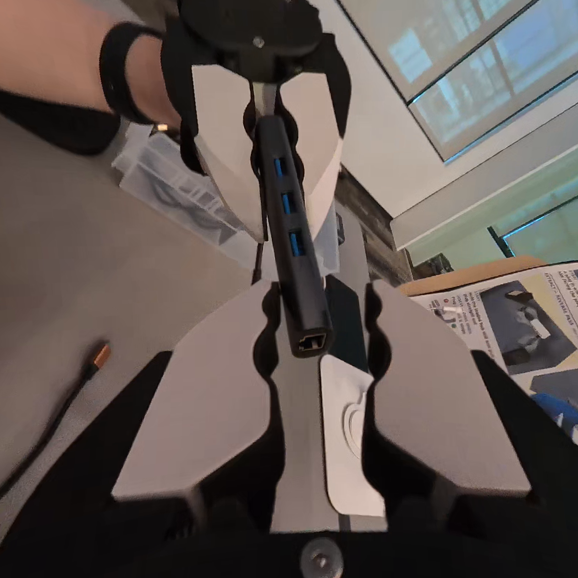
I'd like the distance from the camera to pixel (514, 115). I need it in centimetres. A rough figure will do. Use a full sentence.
Pixel (514, 115) is at a depth of 303 centimetres.
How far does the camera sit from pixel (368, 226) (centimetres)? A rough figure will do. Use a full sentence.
Seen from the camera, pixel (368, 226) lies at a depth of 334 centimetres.
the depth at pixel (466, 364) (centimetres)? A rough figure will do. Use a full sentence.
Pixel (466, 364) lies at roughly 8 centimetres from the camera.
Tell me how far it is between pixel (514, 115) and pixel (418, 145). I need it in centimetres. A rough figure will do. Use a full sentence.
distance from pixel (514, 115) to pixel (418, 145) is roughly 84 centimetres
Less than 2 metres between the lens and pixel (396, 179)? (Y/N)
N.
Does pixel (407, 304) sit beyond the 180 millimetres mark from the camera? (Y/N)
N.
